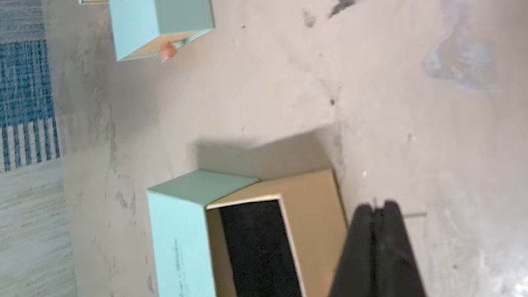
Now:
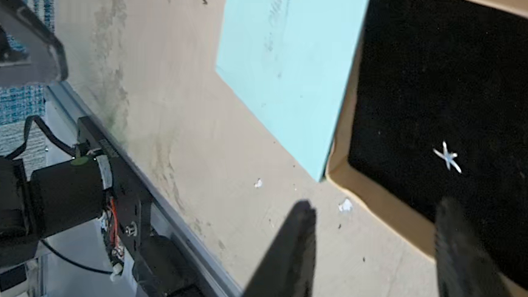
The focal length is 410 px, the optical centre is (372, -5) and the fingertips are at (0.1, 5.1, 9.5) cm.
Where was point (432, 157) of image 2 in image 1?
out of view
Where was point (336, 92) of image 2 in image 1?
out of view
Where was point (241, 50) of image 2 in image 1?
out of view
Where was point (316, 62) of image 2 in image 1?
[201, 291]
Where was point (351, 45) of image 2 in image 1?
[211, 267]
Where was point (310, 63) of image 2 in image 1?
[199, 294]
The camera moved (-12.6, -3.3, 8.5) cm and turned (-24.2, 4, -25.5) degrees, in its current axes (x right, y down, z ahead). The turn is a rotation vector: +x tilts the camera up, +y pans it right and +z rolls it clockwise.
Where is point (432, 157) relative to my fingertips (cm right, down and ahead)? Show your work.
In image 1: out of view, so can't triangulate
Estimated depth: about 15.6 cm
Right of the camera: about 2.3 cm
Down from the camera: about 5.8 cm
From the fingertips = (right, down, depth) - fingertips = (2.3, 5.8, 15.6) - (0.1, 5.1, 9.5) = (2.2, 0.7, 6.1) cm
Between the fingers? no
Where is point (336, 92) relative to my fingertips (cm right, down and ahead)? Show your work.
In image 1: out of view, so can't triangulate
Estimated depth: about 16.6 cm
Right of the camera: about -1.5 cm
Down from the camera: about 3.7 cm
From the fingertips = (right, down, depth) - fingertips = (-1.5, 3.7, 16.6) - (0.1, 5.1, 9.5) = (-1.6, -1.4, 7.1) cm
Between the fingers? no
